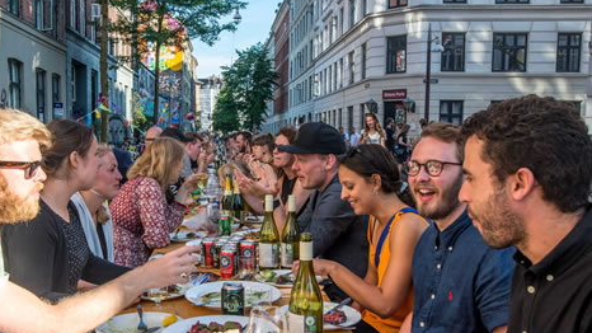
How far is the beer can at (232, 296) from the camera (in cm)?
258.2
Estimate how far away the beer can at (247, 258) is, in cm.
347.3
